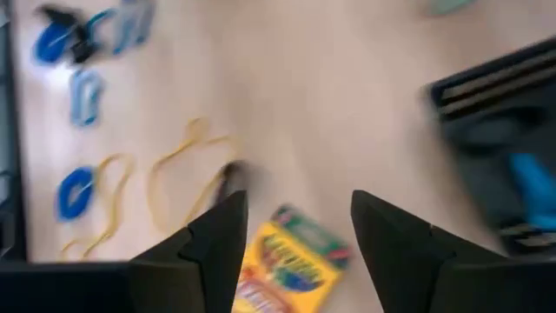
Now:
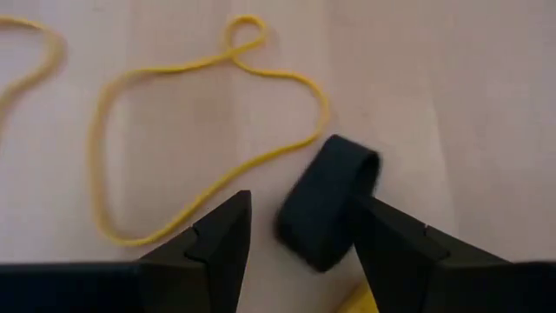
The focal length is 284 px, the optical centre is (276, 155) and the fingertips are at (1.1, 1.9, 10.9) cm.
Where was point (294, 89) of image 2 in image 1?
[222, 146]
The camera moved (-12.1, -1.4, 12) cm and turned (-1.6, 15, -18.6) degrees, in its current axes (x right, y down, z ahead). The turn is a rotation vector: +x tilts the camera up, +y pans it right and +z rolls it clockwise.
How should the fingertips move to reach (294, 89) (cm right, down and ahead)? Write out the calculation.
Same point in image 1: (222, 146)
Lens distortion: small
Without the rotation = (222, 146) rotated by (1.6, -15, 18.6) degrees = (148, 106)
Disparity in x = 148 − 294 = -146 px
Pixels from centre = 148 − 276 = -128 px
Depth = (focal length × move right − pixels from centre × move ahead) / disparity = (284 × (-12.1) − (-128) × 12) / (-146) = (-3436.4 − (-1536)) / (-146) = -1900.4 / (-146) = 13.0 cm
Right of the camera = (x − centre x) × depth / focal length = (294 − 276) × 13.0 / 284 = 0.8 cm
Down from the camera = (y − centre y) × depth / focal length = (89 − 155) × 13.0 / 284 = -3.0 cm
Offset = (right, down, depth) − fingertips = (0.8, -3.0, 13.0) − (1.1, 1.9, 10.9) = (-0.3, -4.9, 2.1) cm
Between the fingers? no
